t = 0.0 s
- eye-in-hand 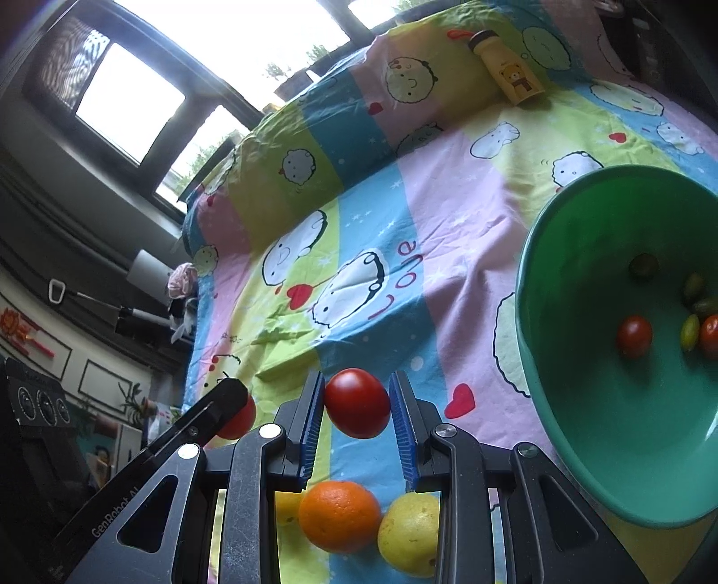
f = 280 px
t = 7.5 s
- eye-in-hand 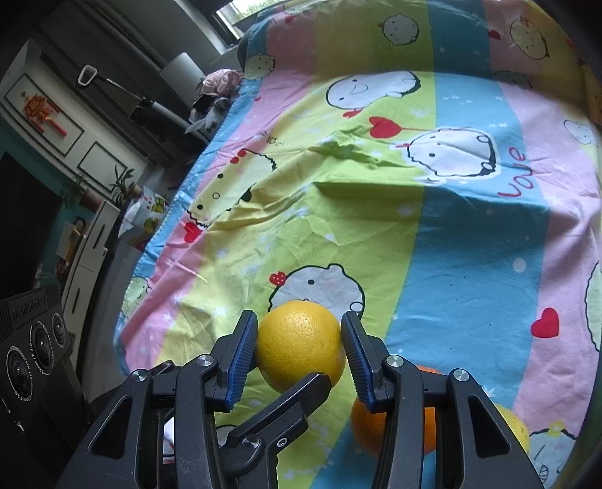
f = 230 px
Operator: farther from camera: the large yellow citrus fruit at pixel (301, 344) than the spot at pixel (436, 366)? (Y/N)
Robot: N
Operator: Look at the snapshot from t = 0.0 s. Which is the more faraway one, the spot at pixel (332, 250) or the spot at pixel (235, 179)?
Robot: the spot at pixel (235, 179)
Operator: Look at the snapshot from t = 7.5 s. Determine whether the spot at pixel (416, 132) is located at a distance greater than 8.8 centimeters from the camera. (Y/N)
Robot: Y
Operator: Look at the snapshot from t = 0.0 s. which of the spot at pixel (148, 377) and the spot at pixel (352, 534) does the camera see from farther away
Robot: My answer is the spot at pixel (148, 377).
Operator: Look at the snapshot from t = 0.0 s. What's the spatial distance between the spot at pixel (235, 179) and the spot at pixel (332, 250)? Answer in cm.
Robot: I'd say 32.9 centimeters.
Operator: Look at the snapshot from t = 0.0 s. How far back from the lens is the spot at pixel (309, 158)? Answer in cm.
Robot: It's about 47.3 centimeters away.
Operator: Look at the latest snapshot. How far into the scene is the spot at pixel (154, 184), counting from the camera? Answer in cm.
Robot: Somewhere near 159.4 centimeters.
